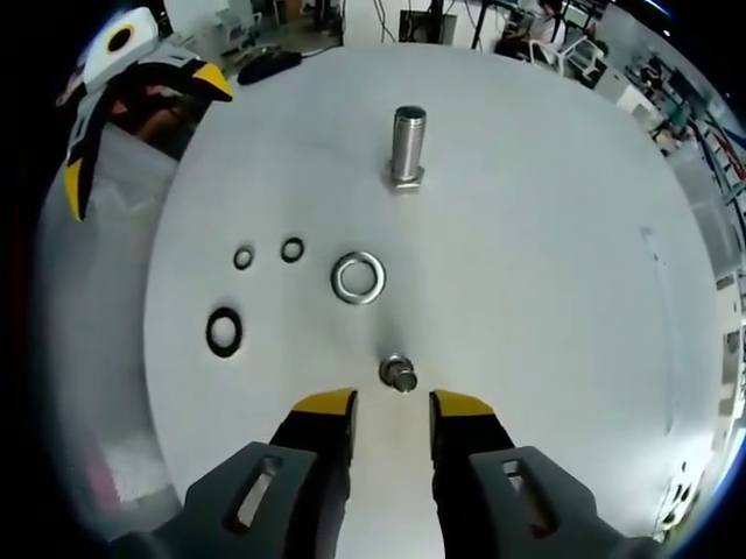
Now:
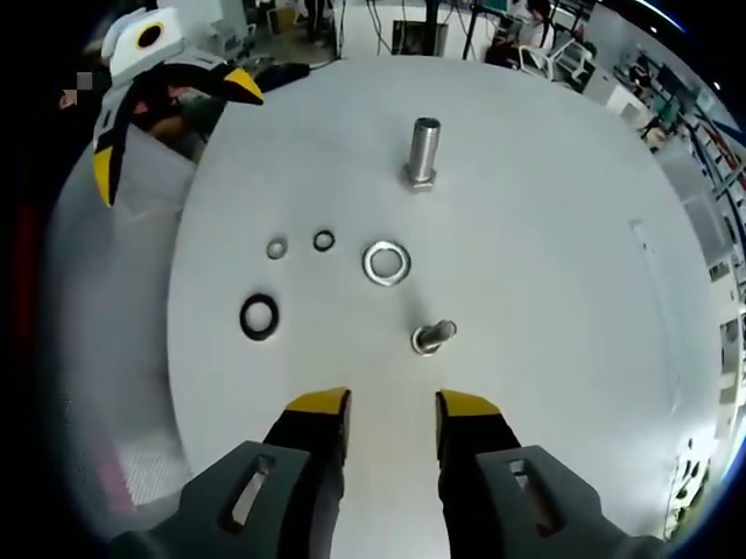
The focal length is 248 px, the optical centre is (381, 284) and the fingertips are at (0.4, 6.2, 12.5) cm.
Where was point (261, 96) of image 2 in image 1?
[232, 91]
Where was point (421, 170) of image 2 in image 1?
[405, 168]
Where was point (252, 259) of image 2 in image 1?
[220, 268]
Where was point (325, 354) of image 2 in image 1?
[289, 377]
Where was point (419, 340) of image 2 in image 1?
[386, 369]
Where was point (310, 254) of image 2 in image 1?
[278, 264]
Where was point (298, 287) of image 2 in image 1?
[264, 301]
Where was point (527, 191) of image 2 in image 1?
[530, 193]
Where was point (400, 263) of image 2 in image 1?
[374, 278]
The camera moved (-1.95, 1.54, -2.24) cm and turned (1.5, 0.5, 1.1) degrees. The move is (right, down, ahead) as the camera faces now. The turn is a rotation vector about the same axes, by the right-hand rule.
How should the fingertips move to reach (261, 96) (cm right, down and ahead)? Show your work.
Same point in image 1: (232, 91)
Lens distortion: too large to triangulate
Estimated depth ≈ 14.4 cm
Right of the camera ≈ -10.1 cm
Down from the camera ≈ -15.9 cm
From the fingertips = (right, down, depth) − fingertips = (-10.1, -15.9, 14.4) − (0.4, 6.2, 12.5) = (-10.5, -22.1, 1.9) cm
Between the fingers? no
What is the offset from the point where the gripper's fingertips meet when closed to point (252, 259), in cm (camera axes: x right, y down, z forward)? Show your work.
Same point in image 1: (220, 268)
Lens distortion: too large to triangulate
Estimated depth ≈ 18.3 cm
Right of the camera ≈ -10.6 cm
Down from the camera ≈ -2.1 cm
From the fingertips = (right, down, depth) − fingertips = (-10.6, -2.1, 18.3) − (0.4, 6.2, 12.5) = (-11.0, -8.3, 5.8) cm
Between the fingers? no
